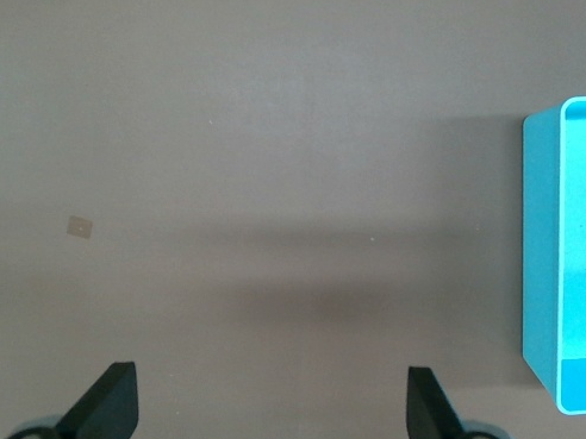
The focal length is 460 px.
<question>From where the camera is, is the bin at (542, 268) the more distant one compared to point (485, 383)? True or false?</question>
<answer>False.</answer>
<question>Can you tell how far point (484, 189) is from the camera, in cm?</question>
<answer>Somewhere near 54 cm.</answer>
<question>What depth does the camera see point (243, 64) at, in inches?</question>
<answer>The depth is 21 in.</answer>
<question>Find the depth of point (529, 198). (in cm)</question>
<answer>51 cm or so.</answer>
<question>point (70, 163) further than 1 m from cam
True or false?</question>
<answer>False.</answer>
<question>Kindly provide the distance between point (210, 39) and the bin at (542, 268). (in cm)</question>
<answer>Approximately 45 cm.</answer>
